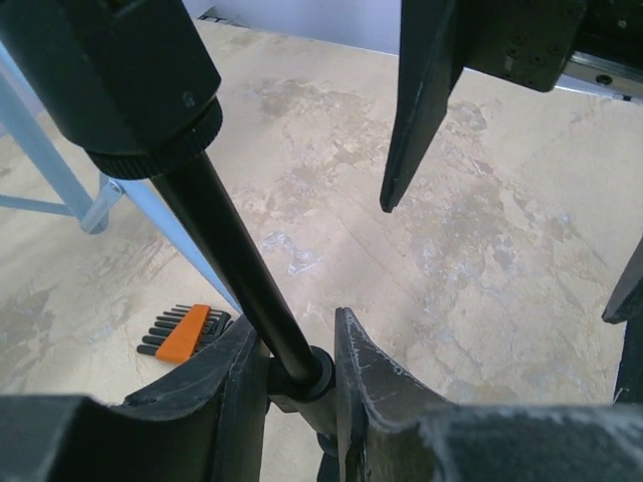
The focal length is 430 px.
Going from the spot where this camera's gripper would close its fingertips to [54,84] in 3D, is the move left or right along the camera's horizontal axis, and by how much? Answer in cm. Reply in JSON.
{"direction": "left", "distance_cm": 3.2}

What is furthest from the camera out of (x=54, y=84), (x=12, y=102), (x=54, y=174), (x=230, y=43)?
(x=230, y=43)

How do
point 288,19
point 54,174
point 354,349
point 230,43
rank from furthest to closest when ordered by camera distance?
point 288,19 → point 230,43 → point 54,174 → point 354,349

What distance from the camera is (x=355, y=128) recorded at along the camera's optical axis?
49.1 cm

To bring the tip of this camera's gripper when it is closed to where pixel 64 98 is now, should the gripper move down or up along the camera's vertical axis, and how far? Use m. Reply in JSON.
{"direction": "up", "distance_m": 0.045}

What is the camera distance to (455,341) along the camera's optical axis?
1.041 feet

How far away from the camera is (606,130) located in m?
0.450

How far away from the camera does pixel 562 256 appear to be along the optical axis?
1.167ft

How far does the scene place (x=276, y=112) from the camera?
52.6 centimetres

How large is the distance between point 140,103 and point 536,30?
156mm

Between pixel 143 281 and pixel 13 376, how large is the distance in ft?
0.383

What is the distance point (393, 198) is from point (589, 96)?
0.443 metres

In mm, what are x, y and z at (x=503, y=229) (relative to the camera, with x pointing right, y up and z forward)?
(161, 10, 379)

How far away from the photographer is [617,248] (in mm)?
355

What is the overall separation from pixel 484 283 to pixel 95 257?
1.138 feet

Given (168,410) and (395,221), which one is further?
(395,221)

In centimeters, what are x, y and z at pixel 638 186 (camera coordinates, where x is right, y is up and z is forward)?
(29.5, 5.1, 39.6)

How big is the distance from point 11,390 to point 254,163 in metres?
0.293

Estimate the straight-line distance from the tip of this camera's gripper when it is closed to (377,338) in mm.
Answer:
189

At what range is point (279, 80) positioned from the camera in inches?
22.55

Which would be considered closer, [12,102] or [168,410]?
[168,410]

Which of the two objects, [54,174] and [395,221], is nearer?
[54,174]

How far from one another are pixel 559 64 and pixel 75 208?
35.5cm

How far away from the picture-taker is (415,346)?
317 mm

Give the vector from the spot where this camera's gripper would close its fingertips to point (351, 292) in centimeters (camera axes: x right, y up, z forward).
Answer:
(3.0, -1.7, 20.4)

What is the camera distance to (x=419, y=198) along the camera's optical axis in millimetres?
412

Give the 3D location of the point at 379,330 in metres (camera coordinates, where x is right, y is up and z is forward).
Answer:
(0.044, -0.068, 0.329)
